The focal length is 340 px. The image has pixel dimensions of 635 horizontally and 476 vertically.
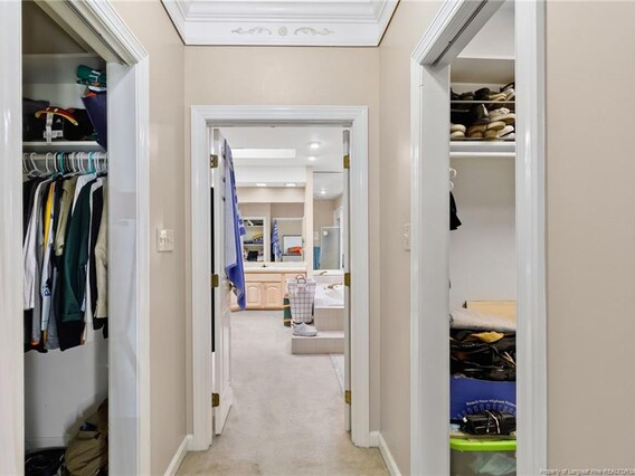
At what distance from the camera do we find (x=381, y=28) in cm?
210

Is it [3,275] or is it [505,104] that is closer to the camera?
[3,275]

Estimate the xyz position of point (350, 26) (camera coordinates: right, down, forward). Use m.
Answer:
(0.21, -1.36, 2.17)

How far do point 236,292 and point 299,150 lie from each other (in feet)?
8.77

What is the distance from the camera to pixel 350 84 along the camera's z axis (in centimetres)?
220

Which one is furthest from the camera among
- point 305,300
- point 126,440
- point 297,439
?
point 305,300

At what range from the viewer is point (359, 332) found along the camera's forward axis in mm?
2170

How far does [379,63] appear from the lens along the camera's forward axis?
2187mm

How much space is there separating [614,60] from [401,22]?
138cm

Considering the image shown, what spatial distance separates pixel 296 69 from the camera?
2183 mm

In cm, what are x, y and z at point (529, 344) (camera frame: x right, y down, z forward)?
(51, 26, 84)

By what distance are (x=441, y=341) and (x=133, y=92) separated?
5.86 feet

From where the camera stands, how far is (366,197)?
7.14 feet

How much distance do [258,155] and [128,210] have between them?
3.61m

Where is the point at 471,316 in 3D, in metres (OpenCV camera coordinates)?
(0.83, 0.43, 1.88)

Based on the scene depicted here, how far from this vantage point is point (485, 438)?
1624 millimetres

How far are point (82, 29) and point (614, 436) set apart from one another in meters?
1.89

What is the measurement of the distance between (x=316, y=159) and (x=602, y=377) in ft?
15.8

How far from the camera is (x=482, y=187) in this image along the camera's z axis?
2096mm

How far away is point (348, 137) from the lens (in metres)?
2.30

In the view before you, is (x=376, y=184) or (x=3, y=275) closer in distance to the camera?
(x=3, y=275)

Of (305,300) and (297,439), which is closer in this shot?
(297,439)

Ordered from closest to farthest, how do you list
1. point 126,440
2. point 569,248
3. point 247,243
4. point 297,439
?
point 569,248 → point 126,440 → point 297,439 → point 247,243
